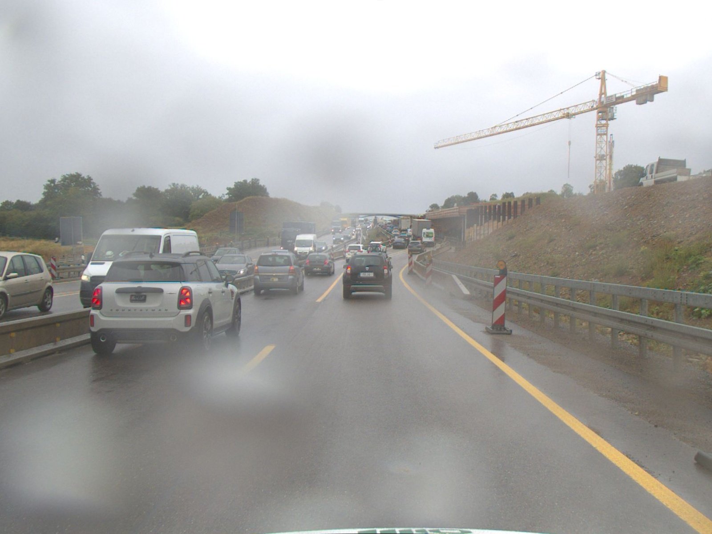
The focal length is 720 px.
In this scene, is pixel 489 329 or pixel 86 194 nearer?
pixel 86 194

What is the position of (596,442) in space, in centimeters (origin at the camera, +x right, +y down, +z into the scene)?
(201, 140, 596)

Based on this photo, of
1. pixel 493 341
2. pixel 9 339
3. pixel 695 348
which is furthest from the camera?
pixel 493 341

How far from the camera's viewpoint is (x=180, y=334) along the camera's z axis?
34.7 feet

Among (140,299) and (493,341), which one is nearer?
(140,299)

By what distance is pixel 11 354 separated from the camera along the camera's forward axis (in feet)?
33.1

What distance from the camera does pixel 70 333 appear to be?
40.4ft

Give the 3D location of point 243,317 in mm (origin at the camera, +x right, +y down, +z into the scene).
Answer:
(-1684, 717, 10854)

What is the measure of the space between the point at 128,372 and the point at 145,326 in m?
0.73

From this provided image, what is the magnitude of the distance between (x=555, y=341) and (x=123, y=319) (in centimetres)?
872

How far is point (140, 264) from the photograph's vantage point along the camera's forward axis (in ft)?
35.2

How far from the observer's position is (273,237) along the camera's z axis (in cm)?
2759

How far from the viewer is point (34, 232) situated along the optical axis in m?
10.5

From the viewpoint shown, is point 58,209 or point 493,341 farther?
point 493,341

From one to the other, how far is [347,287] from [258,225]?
4753 millimetres

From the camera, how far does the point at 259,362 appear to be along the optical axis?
1083cm

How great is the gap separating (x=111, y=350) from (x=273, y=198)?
17.0 meters

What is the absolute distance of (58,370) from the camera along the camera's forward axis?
10.4 meters

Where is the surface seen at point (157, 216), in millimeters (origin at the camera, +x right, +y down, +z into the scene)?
(-2912, -703, 10619)

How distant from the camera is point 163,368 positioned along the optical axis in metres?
10.4

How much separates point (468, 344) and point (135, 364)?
7.44 metres

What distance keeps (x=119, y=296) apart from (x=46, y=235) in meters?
1.31

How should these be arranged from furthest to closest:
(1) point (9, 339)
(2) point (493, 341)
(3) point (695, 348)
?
(2) point (493, 341), (1) point (9, 339), (3) point (695, 348)
